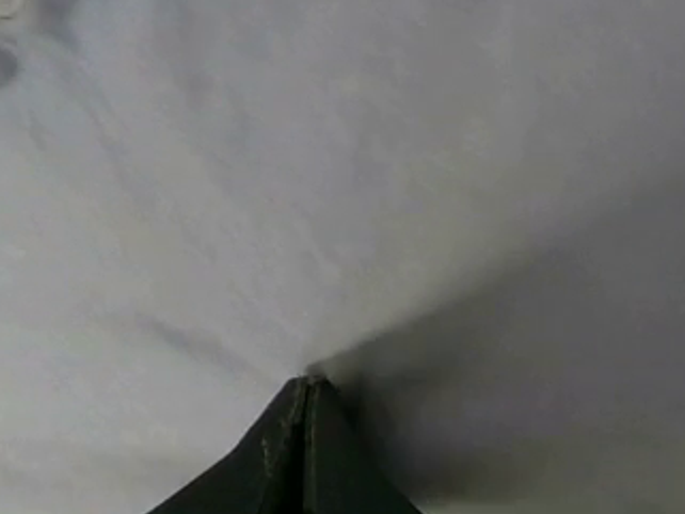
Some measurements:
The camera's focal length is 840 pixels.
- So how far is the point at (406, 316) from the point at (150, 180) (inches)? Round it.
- 2 in
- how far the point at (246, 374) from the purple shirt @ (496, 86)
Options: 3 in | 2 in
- 3 in
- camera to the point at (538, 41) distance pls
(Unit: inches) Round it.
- 4 in
